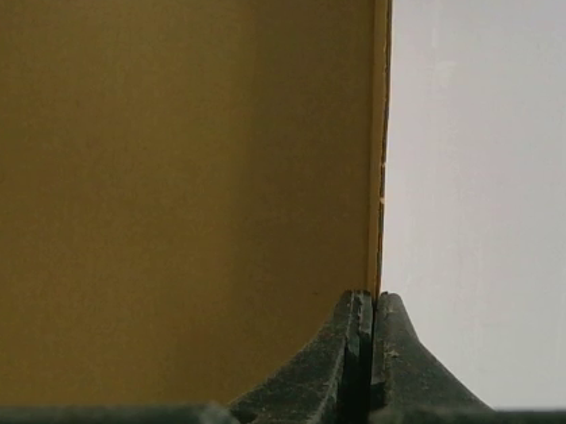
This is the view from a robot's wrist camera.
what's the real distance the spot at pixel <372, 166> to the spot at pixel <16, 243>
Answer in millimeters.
113
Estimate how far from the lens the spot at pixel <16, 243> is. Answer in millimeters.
198
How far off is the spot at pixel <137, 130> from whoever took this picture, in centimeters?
18.6
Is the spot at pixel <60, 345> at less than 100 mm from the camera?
no
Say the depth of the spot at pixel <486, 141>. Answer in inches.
20.0
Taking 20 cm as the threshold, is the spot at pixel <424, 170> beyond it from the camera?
yes
